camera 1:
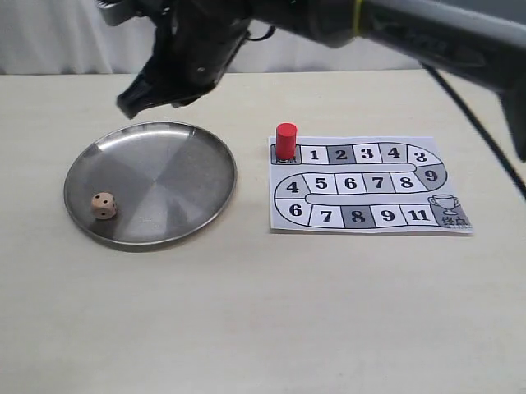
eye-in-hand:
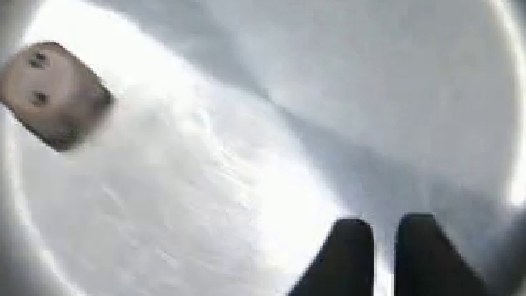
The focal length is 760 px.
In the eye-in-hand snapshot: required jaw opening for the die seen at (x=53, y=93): 4.2 cm
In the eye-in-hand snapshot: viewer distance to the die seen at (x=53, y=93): 28.7 cm
